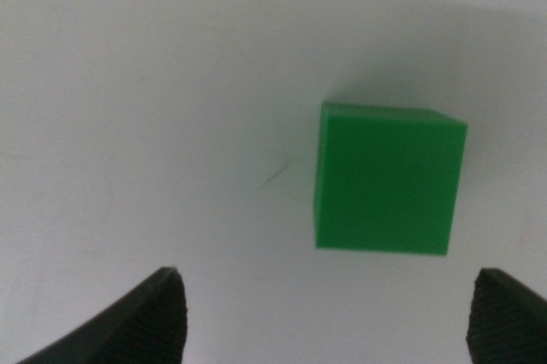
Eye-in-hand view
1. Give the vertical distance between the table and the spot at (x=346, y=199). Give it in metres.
0.053 meters
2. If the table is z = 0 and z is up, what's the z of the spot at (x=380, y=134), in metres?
0.053 meters
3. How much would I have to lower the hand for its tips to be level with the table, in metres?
0.098 meters
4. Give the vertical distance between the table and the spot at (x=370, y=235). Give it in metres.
0.054 meters
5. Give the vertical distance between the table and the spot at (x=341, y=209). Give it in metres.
0.053 meters
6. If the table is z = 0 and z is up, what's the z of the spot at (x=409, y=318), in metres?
0.000 meters
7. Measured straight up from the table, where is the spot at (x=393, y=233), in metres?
0.054 meters
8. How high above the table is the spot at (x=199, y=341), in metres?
0.000 meters
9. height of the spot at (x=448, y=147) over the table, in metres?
0.054 meters
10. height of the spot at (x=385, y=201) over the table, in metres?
0.054 meters
